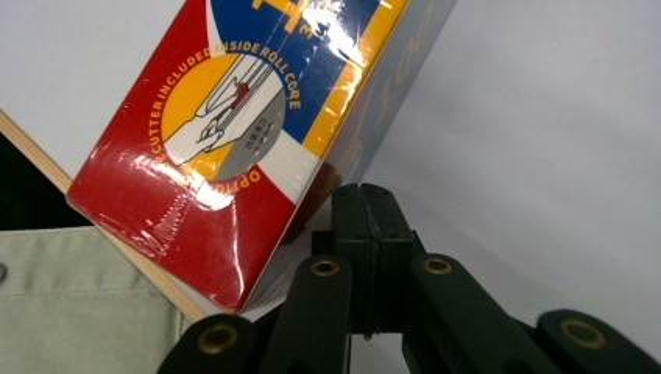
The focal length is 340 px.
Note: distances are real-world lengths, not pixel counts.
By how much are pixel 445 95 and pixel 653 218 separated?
10.6 cm

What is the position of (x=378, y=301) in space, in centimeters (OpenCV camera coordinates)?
(1.1, 2.7, 7.8)

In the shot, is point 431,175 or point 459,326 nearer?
point 459,326

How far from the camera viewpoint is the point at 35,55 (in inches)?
6.66

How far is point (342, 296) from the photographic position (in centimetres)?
6.1

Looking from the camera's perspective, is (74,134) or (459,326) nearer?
(459,326)

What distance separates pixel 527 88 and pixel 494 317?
14.3 centimetres

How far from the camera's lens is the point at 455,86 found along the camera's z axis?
0.543ft

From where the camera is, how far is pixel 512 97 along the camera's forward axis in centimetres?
16.2

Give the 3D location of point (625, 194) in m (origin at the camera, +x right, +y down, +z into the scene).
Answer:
(0.133, 0.003, 0.151)

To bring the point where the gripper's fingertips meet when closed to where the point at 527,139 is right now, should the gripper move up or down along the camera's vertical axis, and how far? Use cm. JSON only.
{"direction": "up", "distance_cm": 2.9}

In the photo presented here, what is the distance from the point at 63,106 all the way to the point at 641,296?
0.28m

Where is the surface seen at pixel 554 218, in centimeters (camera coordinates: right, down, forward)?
(10.3, 1.5, 15.5)

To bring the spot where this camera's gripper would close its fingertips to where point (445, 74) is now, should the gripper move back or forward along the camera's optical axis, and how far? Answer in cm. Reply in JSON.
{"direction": "forward", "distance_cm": 5.4}

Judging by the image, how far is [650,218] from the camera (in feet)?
0.49

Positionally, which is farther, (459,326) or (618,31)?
(618,31)

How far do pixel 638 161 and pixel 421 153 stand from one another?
0.10 m

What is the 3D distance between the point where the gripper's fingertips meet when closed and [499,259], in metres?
0.09

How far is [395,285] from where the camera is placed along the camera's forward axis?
0.08 meters

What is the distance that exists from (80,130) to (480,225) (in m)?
0.20

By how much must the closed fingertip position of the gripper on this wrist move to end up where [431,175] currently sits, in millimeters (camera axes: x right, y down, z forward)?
(40, -12, 51)

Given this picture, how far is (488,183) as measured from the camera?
16.0 centimetres

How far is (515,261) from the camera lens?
155mm

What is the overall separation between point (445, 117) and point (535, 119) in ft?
0.14

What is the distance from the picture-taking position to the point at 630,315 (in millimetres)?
145
